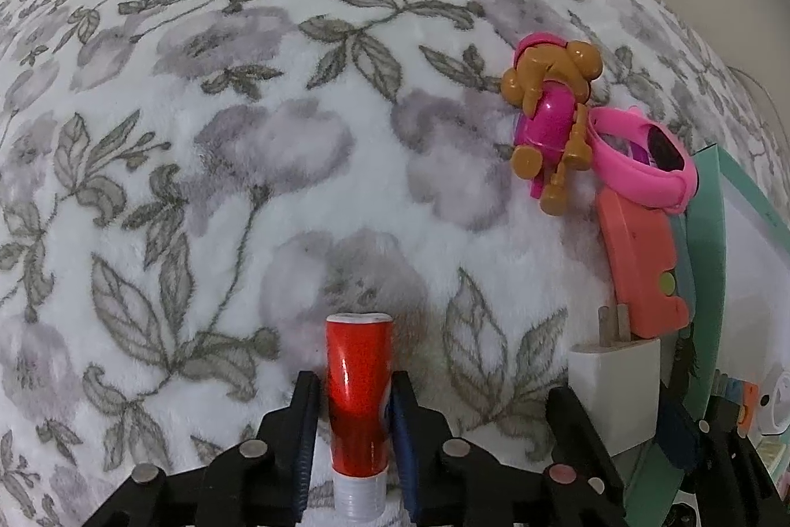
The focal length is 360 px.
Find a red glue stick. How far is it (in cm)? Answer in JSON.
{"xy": [358, 341], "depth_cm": 10.3}
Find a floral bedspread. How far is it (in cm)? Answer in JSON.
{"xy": [220, 124], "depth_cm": 13.3}
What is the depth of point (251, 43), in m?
0.14
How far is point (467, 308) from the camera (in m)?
0.13
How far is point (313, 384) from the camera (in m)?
0.11
